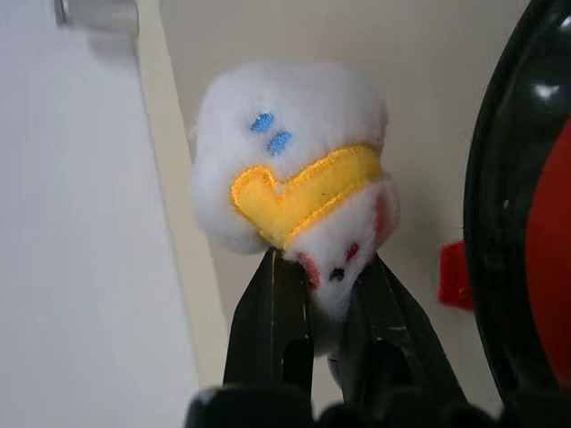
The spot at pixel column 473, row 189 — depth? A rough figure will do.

Around 10cm.

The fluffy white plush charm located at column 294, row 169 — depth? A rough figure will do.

Around 7cm.

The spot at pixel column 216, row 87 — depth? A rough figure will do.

Around 8cm.

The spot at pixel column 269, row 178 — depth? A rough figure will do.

Around 7cm.

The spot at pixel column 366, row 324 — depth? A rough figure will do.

Around 6cm.

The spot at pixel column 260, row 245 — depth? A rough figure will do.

Around 8cm.

